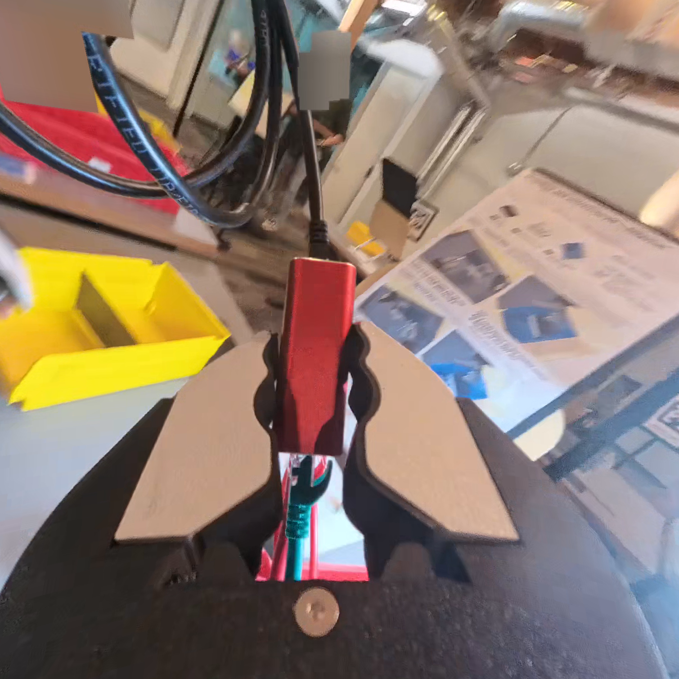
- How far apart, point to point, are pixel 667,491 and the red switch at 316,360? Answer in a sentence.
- As the crow flies, pixel 667,491 to the red switch at 316,360 is 267.4cm.
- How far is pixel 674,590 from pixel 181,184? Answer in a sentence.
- The real-world distance between pixel 674,590 and pixel 181,184 is approximately 173.5cm.
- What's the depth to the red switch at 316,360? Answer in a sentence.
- The red switch at 316,360 sits 12.0cm from the camera.
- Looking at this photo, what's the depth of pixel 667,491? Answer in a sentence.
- In this image, the depth of pixel 667,491 is roughly 200.2cm.
